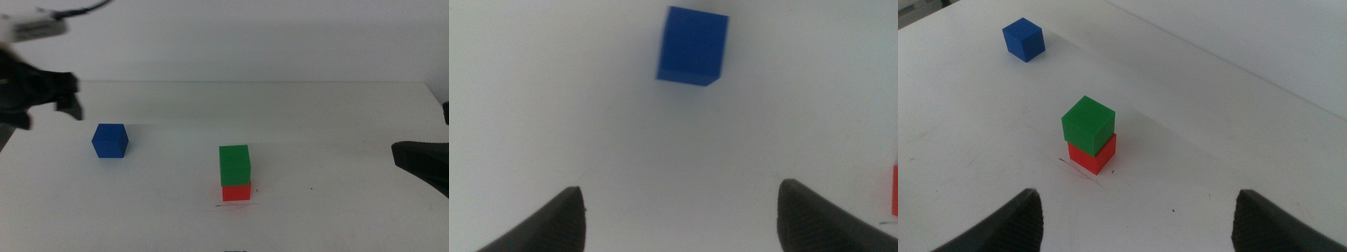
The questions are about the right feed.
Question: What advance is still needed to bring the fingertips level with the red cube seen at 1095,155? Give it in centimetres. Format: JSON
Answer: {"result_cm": 29.6}

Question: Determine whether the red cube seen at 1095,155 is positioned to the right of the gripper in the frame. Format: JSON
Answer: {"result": false}

